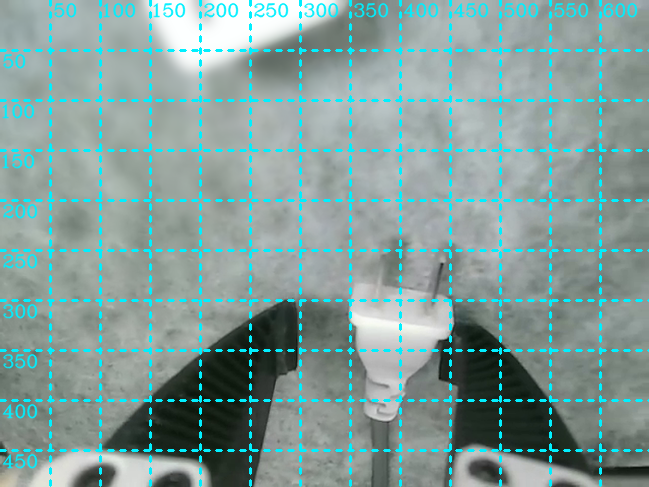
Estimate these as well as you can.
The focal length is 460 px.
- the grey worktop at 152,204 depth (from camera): 11.4cm.
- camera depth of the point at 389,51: 9.0cm.
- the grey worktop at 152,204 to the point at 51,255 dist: 3.7cm.
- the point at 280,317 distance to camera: 11.3cm.
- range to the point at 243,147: 10.3cm.
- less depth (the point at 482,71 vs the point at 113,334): The point at 482,71.
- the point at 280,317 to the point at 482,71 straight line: 7.1cm.
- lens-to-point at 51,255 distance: 12.5cm.
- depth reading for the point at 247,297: 12.4cm.
